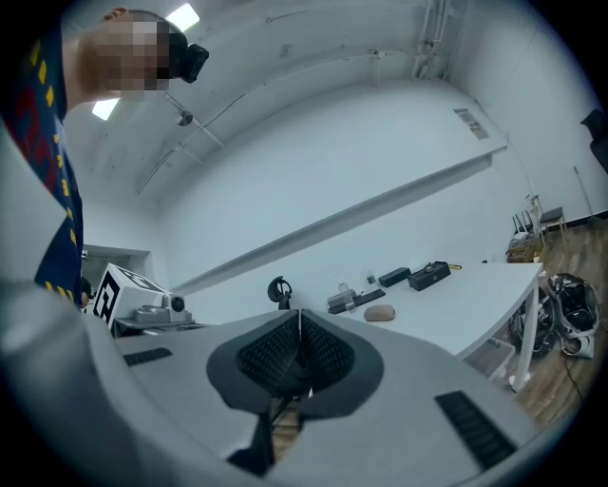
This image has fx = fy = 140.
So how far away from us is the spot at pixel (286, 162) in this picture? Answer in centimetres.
133.0

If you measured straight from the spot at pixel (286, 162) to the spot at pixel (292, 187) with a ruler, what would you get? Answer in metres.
0.310

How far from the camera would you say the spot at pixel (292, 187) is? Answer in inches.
50.4

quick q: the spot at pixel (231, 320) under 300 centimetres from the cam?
yep

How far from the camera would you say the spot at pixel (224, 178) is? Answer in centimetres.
149.0

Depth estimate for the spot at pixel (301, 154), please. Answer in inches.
51.4

